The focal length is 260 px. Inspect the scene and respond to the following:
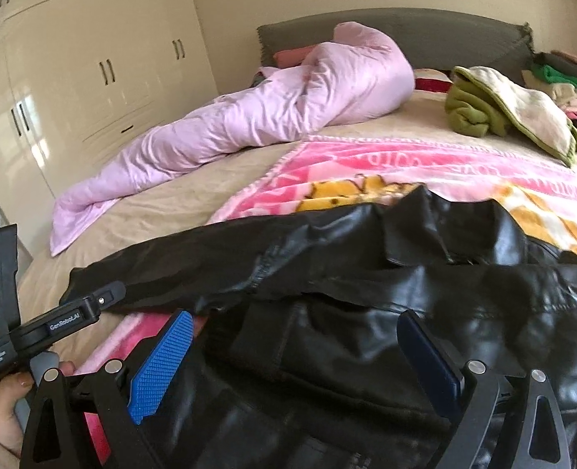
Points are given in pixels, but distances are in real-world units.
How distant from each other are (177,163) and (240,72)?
2022 mm

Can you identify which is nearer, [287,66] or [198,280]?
[198,280]

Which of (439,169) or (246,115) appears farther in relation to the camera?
(246,115)

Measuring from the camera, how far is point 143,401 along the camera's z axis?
62 mm

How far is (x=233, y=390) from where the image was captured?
188mm

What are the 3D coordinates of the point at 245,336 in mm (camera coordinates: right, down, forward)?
(-37, 87, 205)

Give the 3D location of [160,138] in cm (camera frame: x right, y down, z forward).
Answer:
(-37.9, -28.6, 65.4)

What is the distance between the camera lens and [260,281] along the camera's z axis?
0.27 meters

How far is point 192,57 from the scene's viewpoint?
6.499 feet

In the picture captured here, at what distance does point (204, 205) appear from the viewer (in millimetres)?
525

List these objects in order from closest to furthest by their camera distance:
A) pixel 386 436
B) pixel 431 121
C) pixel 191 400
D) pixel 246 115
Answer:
pixel 386 436 < pixel 191 400 < pixel 246 115 < pixel 431 121

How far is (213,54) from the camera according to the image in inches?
83.03

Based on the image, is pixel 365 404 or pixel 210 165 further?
pixel 210 165

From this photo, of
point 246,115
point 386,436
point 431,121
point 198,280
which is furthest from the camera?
point 431,121

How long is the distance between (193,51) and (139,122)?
98.9cm

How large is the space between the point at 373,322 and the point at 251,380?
114 mm

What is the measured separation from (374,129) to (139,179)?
73.0cm

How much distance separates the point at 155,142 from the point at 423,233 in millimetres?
731

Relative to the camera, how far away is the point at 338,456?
129mm

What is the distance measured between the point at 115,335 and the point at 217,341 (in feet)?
0.56

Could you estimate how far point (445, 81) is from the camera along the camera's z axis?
3.600 feet

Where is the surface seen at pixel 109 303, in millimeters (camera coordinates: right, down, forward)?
(-157, 59, 177)

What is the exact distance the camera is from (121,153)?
72.5 cm
